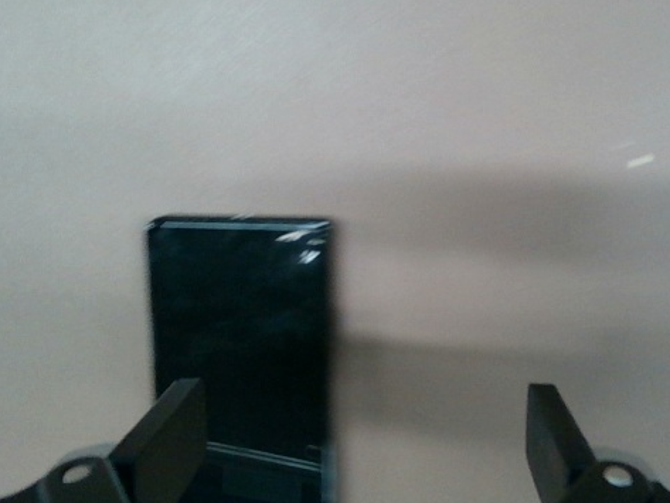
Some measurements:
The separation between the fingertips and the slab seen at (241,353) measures 9 cm.
